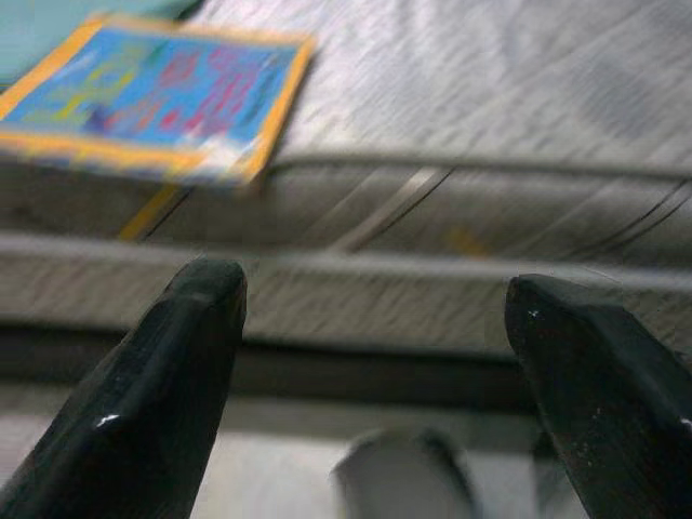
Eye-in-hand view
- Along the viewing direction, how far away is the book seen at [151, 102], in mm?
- about 278 millimetres
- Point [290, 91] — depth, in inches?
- about 11.4 inches
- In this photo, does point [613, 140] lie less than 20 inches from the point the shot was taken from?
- yep
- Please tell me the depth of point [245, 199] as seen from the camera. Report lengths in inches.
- about 10.4 inches
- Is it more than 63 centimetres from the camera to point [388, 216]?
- nope
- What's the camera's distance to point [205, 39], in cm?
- about 32.9 centimetres
